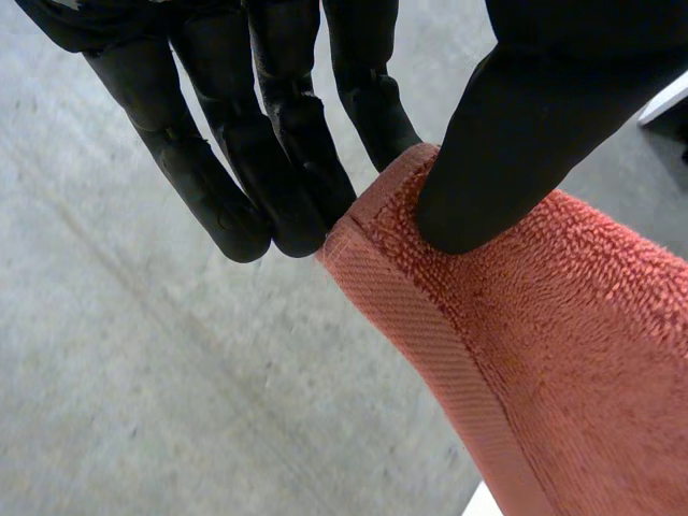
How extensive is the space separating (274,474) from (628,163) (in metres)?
1.01

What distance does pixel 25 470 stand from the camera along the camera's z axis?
0.59m

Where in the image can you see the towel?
(560,354)

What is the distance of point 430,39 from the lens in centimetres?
91.8

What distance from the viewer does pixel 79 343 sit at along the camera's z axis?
25.20 inches

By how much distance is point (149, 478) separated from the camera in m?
0.63

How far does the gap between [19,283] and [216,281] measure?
288 mm

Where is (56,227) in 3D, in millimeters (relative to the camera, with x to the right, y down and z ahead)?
(-457, -54, 663)

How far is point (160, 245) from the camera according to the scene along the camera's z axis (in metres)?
0.70

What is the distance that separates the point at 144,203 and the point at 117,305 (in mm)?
173

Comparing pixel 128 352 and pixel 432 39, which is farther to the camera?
pixel 432 39

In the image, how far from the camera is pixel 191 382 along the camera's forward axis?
670mm

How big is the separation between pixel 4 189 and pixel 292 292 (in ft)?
1.58

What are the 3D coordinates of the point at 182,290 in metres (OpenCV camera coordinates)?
(-0.267, 0.048, 0.691)

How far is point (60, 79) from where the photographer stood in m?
0.71

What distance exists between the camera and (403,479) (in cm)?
72.7

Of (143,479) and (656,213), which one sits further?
(656,213)
